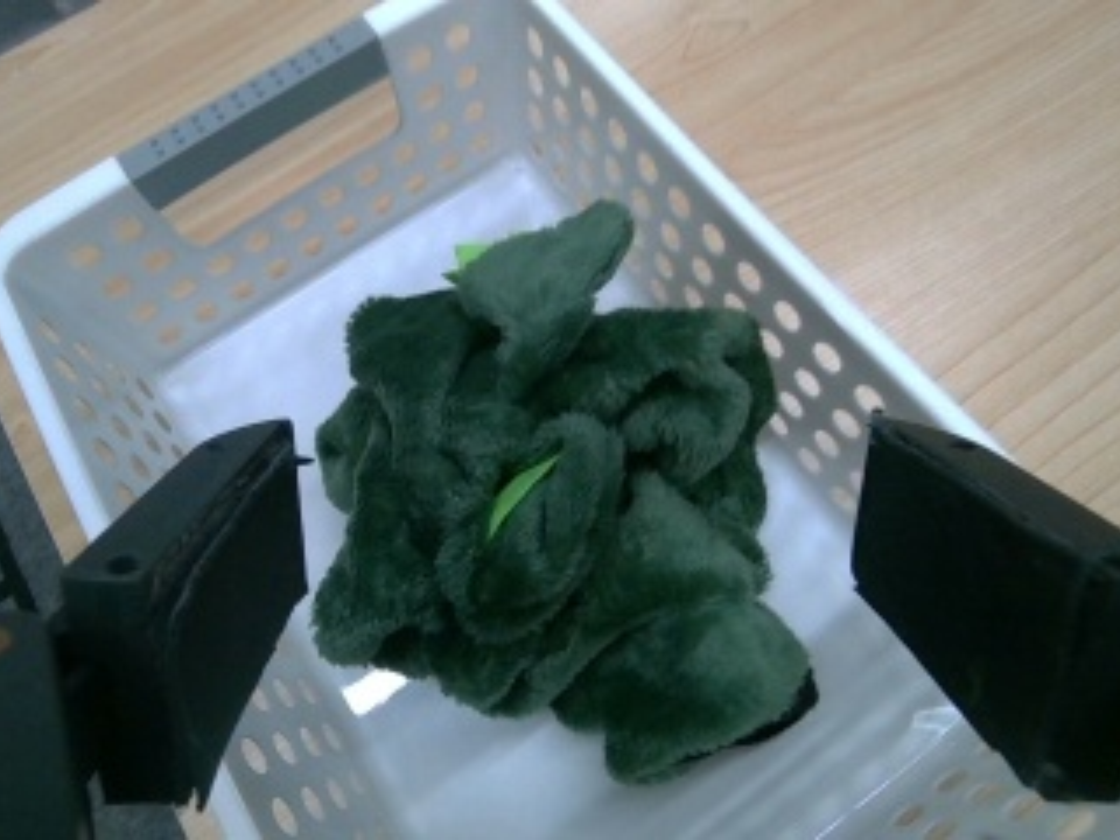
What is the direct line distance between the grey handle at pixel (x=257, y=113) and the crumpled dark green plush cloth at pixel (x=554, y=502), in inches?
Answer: 5.5 in
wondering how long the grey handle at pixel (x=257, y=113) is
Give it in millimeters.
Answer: 77 mm
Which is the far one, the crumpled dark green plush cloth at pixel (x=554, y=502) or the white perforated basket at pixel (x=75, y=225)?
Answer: The white perforated basket
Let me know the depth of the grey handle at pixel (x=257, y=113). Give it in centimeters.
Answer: 20.9 cm
